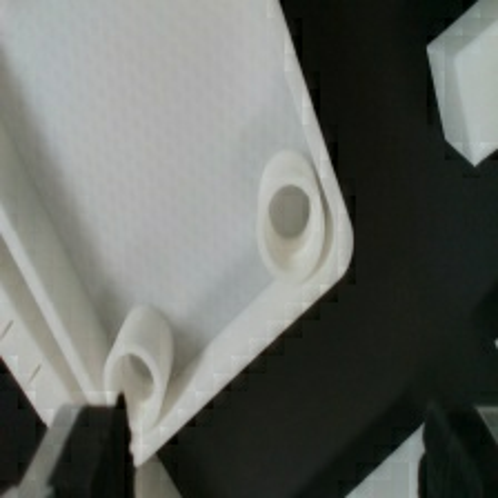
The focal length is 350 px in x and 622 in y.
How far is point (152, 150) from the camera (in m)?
0.191
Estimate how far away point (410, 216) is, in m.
0.196
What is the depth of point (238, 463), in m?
0.235
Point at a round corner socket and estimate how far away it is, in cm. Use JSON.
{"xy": [292, 218], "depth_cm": 19.3}
